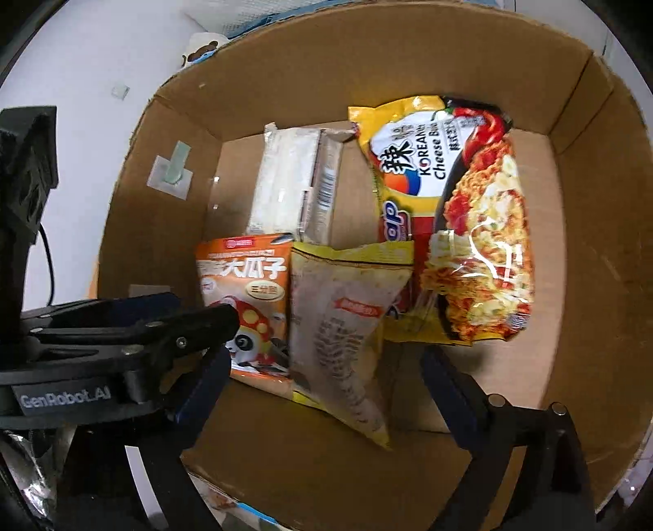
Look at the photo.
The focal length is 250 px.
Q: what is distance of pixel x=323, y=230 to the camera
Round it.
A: ~17 cm
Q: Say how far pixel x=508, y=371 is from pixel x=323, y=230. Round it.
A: ~17 cm
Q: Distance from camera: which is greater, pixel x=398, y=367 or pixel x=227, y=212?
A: pixel x=227, y=212
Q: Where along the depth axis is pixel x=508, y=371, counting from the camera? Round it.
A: ~13 cm
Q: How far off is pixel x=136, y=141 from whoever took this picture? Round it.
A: ~14 cm
